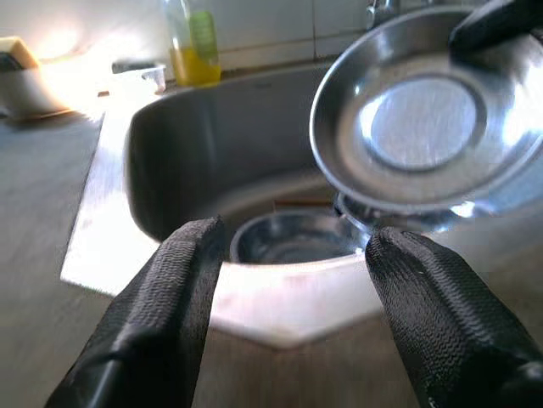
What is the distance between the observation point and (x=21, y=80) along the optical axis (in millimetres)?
395

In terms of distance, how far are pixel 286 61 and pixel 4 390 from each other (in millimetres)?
598

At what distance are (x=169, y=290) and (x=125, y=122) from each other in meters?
0.357

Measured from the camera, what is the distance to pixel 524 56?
0.661 feet

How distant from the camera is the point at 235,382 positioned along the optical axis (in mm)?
97

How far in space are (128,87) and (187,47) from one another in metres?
0.100

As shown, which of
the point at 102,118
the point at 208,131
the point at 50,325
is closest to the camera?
the point at 50,325

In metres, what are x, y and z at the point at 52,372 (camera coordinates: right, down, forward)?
(-0.070, 0.053, 0.106)

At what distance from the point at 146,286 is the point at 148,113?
413 millimetres

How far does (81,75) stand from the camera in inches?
17.51

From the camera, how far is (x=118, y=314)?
62 mm

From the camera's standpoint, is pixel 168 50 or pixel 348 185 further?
pixel 168 50

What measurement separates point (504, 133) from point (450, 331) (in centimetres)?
18.9

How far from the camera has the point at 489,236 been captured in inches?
5.56

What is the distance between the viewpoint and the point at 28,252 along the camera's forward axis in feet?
0.552

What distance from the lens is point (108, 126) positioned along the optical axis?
0.365 meters

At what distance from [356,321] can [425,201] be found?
125mm

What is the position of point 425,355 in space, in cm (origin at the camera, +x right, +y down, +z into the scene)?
(3.1, 3.2, 7.2)

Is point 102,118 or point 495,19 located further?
point 102,118

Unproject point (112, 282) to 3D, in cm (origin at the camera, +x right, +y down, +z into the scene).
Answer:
(-6.7, 3.2, 13.9)

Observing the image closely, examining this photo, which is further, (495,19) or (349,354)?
(495,19)

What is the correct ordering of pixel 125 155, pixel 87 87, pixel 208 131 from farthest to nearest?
1. pixel 208 131
2. pixel 87 87
3. pixel 125 155

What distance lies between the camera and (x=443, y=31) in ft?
0.735
